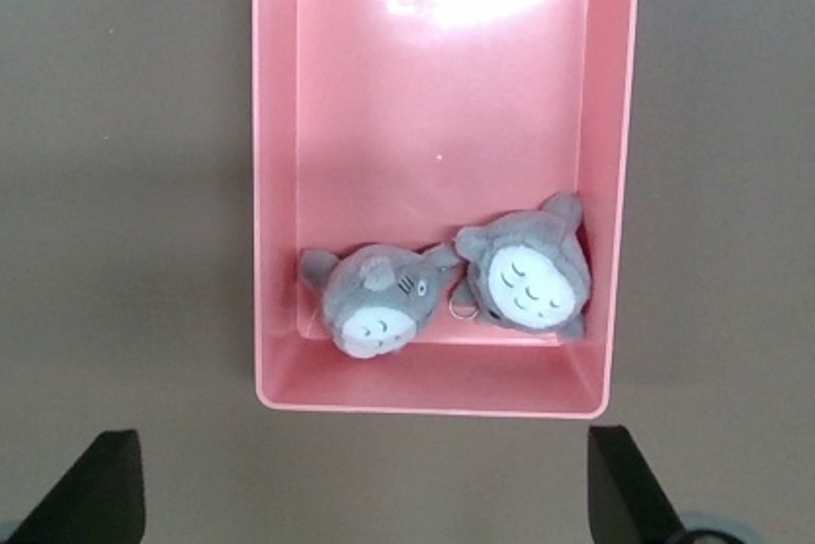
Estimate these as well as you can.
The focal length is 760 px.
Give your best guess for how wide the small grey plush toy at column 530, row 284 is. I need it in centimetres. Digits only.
8.6
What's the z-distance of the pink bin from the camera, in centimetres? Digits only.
57.7
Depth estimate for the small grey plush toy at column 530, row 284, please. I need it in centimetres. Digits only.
52.9
